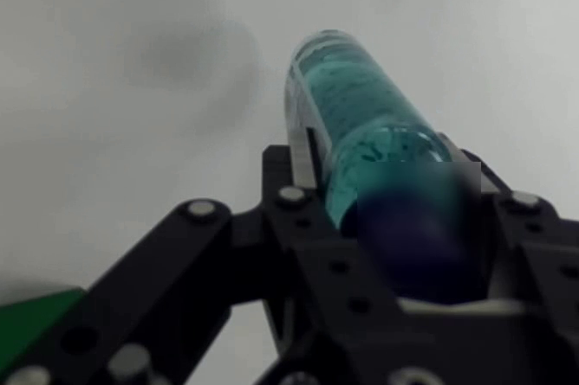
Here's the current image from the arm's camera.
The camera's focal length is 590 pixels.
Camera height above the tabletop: 239 mm
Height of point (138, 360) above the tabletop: 175 mm
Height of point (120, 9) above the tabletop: 0 mm
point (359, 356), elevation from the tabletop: 188 mm
